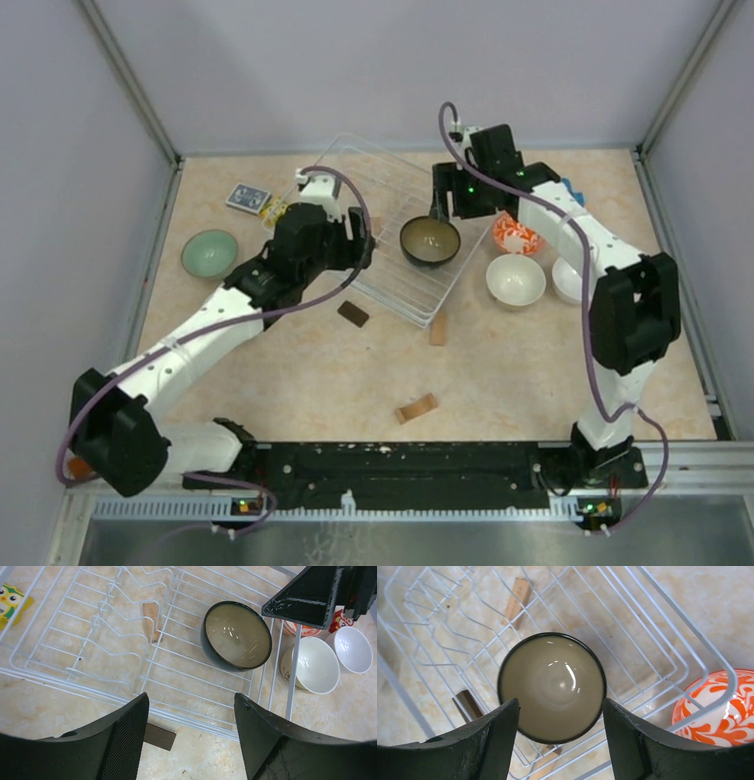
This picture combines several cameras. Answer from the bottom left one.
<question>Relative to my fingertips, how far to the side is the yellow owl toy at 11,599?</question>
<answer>Left: 0.285m</answer>
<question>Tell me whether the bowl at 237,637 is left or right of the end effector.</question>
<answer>Right</answer>
